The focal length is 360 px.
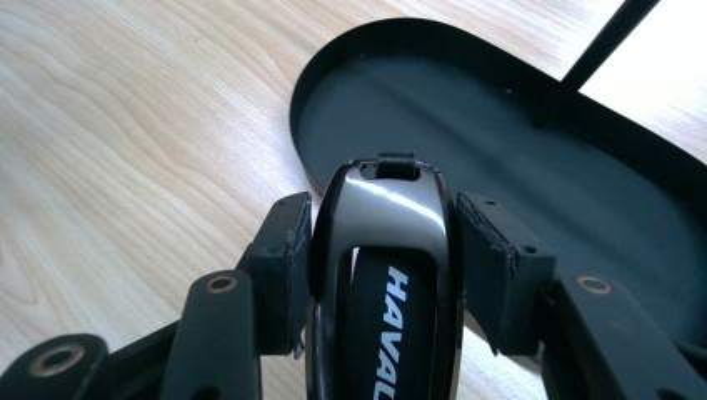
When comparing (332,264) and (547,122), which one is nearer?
(332,264)

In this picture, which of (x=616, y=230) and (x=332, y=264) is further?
(x=616, y=230)

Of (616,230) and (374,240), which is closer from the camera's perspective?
(374,240)

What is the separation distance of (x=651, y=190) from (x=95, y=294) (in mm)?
366

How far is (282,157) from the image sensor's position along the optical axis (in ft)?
0.842

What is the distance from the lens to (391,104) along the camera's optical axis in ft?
0.882

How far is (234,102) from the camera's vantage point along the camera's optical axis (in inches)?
10.79

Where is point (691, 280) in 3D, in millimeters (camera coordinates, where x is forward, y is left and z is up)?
(219, -205, -49)

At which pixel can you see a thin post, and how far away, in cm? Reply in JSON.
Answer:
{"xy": [582, 57], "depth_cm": 20.2}

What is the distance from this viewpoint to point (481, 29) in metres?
0.293

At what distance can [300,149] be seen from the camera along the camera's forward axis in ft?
0.845

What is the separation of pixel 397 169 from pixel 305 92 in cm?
18.4

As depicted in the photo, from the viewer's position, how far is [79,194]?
252 mm

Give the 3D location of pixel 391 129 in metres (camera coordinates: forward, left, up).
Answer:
(0.262, -0.027, 0.051)

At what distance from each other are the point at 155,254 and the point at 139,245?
0.014 metres

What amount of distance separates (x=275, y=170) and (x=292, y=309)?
189mm

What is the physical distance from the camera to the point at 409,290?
0.273 feet

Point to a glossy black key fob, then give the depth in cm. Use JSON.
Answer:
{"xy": [387, 250], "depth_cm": 8.4}

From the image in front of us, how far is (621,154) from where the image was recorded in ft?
0.799
